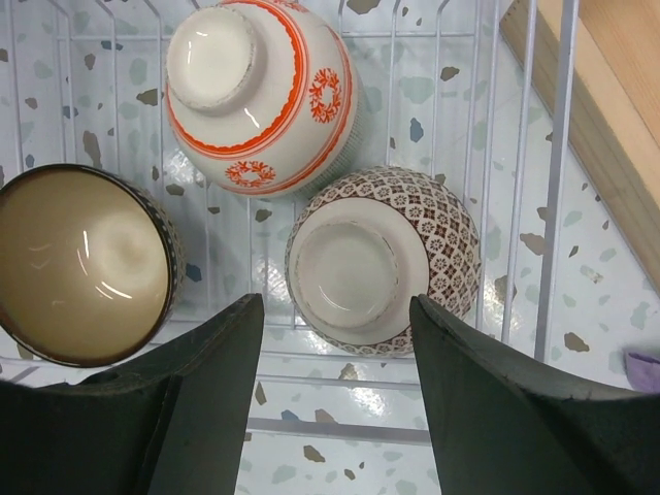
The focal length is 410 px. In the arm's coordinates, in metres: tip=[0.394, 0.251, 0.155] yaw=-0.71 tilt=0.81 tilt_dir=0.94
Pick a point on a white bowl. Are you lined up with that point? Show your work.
White bowl: at (384, 237)
Where the gripper would land, going straight down: (341, 285)
Offset right in the picture ≈ 0.019 m
Offset up in the picture ≈ 0.023 m
Picture right, in the arm's axes = (cos(yaw), sin(yaw)) = (cos(-0.71), sin(-0.71)) = (0.758, -0.652)
Picture up, in the arm's axes = (-sin(yaw), cos(yaw)) = (0.652, 0.758)
Move = offset right · picture right + offset up · picture up = 0.019 · (0.758, -0.652) + 0.023 · (0.652, 0.758) = (0.029, 0.005) m
New position = tip + move = (0.394, 0.251) + (0.029, 0.005) = (0.423, 0.256) m
Length of the move = √(0.029² + 0.005²) = 0.029 m
Lined up (within 0.02 m)? 0.029 ≥ 0.02, so no
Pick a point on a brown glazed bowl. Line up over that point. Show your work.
Brown glazed bowl: at (93, 263)
Where the gripper would land, going straight down: (341, 285)
Offset right in the picture ≈ -0.168 m
Offset up in the picture ≈ 0.002 m
Picture right, in the arm's axes = (cos(yaw), sin(yaw)) = (cos(-0.71), sin(-0.71)) = (0.758, -0.652)
Picture up, in the arm's axes = (-sin(yaw), cos(yaw)) = (0.652, 0.758)
Move = offset right · picture right + offset up · picture up = -0.168 · (0.758, -0.652) + 0.002 · (0.652, 0.758) = (-0.126, 0.111) m
New position = tip + move = (0.394, 0.251) + (-0.126, 0.111) = (0.268, 0.362) m
Length of the move = √((-0.126)² + 0.111²) = 0.168 m
Lined up to begin with (within 0.02 m)? 0.168 ≥ 0.02, so no
